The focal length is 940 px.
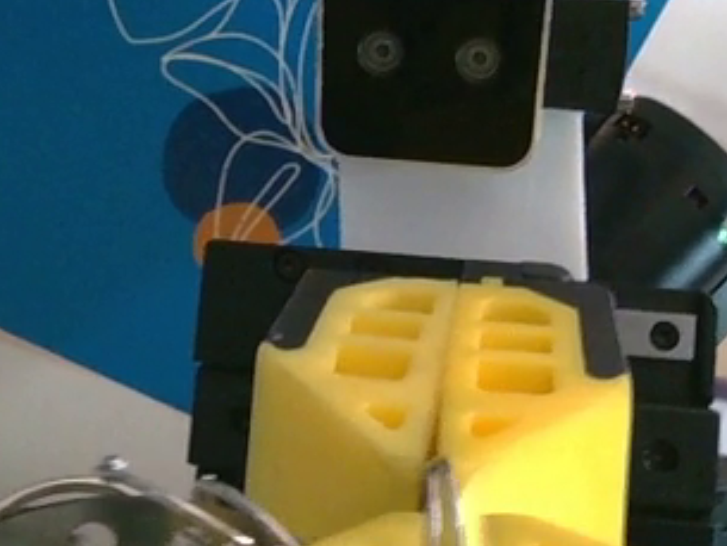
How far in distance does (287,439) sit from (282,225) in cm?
56.1

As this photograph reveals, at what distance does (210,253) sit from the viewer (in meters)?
0.182

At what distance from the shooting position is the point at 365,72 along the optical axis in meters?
0.170

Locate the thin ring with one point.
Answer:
(442, 506)

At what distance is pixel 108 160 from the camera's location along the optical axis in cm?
65.8

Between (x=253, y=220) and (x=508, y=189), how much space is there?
19.75 inches

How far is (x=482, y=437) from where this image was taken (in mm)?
107

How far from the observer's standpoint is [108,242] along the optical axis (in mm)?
674

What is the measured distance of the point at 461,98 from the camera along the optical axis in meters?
0.170

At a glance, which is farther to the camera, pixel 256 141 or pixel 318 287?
pixel 256 141

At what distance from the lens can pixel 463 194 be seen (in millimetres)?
184

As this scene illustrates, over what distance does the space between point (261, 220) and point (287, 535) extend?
1.864 ft

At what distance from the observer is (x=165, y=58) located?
0.641 metres

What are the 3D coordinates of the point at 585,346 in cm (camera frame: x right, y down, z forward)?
(3.2, 1.0, 13.2)

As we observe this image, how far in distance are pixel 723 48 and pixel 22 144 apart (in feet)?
1.632

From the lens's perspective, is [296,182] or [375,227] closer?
[375,227]

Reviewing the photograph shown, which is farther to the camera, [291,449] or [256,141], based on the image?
[256,141]

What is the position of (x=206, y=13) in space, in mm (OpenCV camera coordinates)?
(-106, -176, 634)
